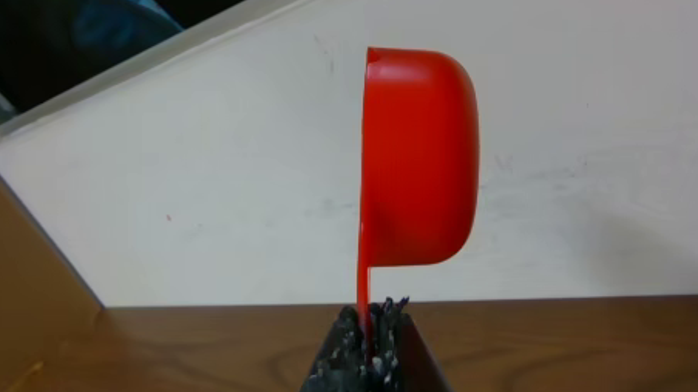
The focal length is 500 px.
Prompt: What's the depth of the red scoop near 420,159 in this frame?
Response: 3.9 inches

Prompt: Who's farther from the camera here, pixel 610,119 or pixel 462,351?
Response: Pixel 462,351

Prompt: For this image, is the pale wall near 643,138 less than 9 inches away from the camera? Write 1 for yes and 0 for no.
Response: 0

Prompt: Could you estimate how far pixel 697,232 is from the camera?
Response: 16.1 inches

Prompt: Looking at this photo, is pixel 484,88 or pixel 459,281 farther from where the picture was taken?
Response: Pixel 459,281

